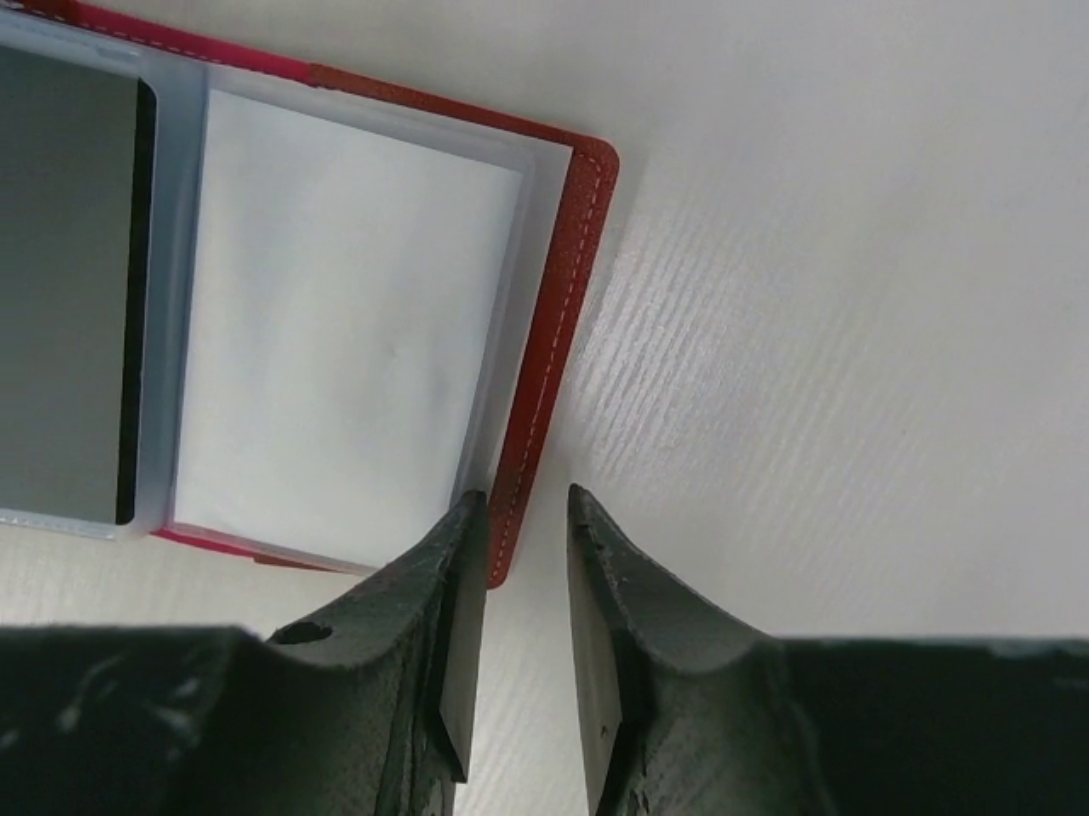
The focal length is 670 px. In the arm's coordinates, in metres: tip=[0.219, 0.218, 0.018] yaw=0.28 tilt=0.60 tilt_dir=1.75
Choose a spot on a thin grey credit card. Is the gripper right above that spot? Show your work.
Thin grey credit card: pixel (77, 131)
Going straight down, the gripper lands at: (525, 488)
Offset right in the picture ≈ -0.079 m
Offset up in the picture ≈ 0.076 m
Picture right, in the arm's axes = (cos(yaw), sin(yaw)) = (cos(0.28), sin(0.28)) = (0.961, 0.276)
Picture up, in the arm's axes = (-sin(yaw), cos(yaw)) = (-0.276, 0.961)
Move = offset right × picture right + offset up × picture up = -0.079 × (0.961, 0.276) + 0.076 × (-0.276, 0.961) = (-0.097, 0.051) m
Target = tip + move = (0.219, 0.218) + (-0.097, 0.051) = (0.122, 0.269) m
Distance to move = √((-0.097)² + 0.051²) = 0.110 m
Lined up (within 0.02 m)? 0.110 ≥ 0.02, so no
